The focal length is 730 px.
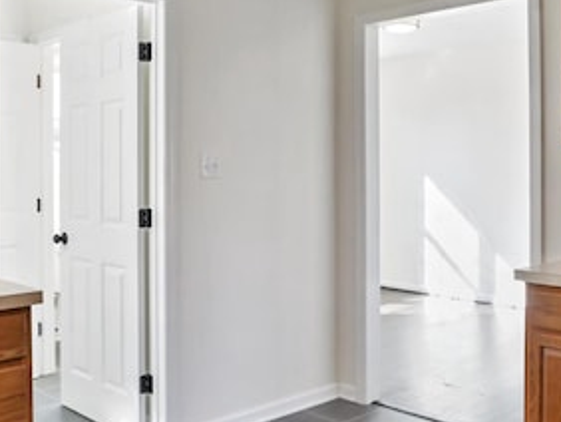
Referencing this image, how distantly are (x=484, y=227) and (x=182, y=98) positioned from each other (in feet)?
14.4

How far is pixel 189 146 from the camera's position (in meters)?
3.39

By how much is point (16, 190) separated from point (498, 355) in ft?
11.0

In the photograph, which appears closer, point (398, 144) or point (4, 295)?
point (4, 295)

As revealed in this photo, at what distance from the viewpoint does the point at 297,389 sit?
13.0 ft

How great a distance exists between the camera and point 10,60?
4.06 m

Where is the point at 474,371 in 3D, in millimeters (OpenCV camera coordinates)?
(1212, 1001, 4728)

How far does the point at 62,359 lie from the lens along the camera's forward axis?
3926 mm

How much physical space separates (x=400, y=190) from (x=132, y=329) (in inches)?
187

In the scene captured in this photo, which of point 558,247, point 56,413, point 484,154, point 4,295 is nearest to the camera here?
point 4,295

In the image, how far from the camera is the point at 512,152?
22.1ft

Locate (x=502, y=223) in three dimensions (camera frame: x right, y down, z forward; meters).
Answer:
(2.03, 0.11, 6.84)

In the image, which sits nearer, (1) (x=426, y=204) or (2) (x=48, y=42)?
(2) (x=48, y=42)

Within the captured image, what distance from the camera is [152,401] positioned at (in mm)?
3410

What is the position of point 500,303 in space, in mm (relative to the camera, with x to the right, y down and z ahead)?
(2006, 839, 6879)

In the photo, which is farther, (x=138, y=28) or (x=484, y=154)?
(x=484, y=154)

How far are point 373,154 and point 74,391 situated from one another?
2.04m

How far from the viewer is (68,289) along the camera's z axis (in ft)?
12.7

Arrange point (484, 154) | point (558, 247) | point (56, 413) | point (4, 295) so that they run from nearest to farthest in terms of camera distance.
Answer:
point (4, 295) → point (558, 247) → point (56, 413) → point (484, 154)

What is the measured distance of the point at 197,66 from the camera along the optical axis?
3399 mm

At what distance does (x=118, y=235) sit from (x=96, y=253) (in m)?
0.24

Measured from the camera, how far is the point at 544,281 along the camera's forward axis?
8.67 feet

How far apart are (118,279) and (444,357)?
2.54 meters
